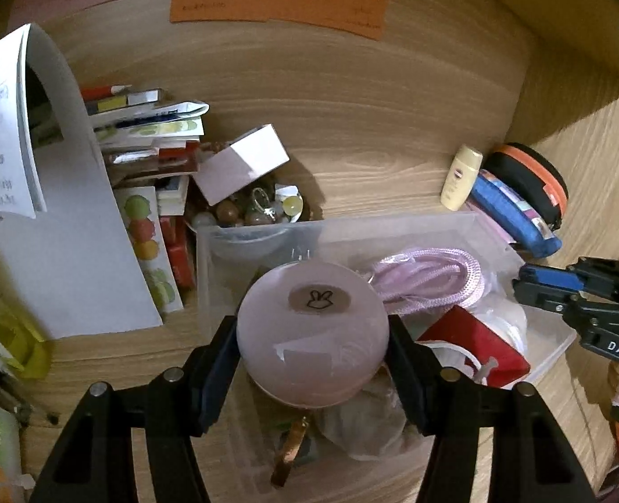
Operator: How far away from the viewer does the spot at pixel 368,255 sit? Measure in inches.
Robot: That's 9 inches.
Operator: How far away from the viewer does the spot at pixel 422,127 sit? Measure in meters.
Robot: Estimated at 0.31 meters.
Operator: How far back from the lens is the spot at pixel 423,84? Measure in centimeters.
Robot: It's 27 centimeters away.
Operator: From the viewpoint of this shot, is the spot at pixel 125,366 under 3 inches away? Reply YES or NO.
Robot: NO
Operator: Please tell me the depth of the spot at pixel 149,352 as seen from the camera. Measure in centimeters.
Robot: Close to 17 centimeters.
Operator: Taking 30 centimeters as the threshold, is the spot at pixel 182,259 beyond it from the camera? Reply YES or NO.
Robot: NO
